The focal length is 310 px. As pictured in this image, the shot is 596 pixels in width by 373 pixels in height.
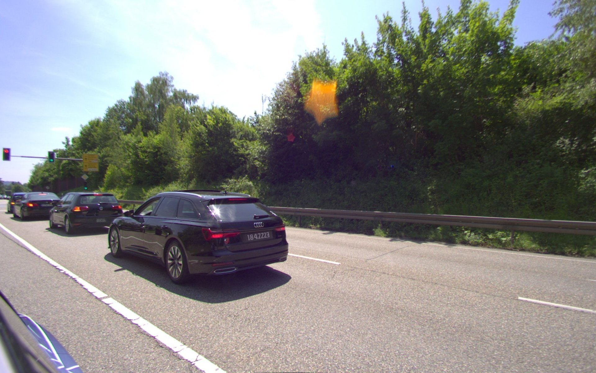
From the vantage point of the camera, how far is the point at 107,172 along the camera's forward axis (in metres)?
46.0

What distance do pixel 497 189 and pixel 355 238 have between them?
533 centimetres

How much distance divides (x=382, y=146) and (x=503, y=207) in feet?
26.3

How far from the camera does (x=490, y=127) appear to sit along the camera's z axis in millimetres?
14076

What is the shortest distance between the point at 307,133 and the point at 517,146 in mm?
10735

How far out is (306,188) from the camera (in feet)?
56.0

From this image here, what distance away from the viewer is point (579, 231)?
761 centimetres

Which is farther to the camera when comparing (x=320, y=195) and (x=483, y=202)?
(x=320, y=195)

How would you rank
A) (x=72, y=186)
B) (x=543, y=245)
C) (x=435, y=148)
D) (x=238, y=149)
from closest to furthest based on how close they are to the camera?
(x=543, y=245) → (x=435, y=148) → (x=238, y=149) → (x=72, y=186)

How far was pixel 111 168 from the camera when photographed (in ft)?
152

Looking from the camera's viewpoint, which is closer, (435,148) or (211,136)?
(435,148)

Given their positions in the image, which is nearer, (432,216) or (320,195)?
(432,216)

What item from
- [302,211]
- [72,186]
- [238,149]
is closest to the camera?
[302,211]

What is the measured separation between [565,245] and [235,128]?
2207 cm

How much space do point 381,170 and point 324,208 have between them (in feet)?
11.0

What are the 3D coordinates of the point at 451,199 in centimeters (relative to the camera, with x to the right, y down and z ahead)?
(588, 52, 1154)

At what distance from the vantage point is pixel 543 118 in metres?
12.0

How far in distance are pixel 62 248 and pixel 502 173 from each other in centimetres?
1466

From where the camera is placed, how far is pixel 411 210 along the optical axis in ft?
39.3

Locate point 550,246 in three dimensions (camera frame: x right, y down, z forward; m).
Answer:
(6.91, 1.59, 8.31)

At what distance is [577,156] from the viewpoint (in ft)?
34.7

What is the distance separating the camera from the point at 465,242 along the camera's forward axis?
30.6 feet

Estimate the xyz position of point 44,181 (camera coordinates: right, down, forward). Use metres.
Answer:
(-56.37, -0.88, 70.24)
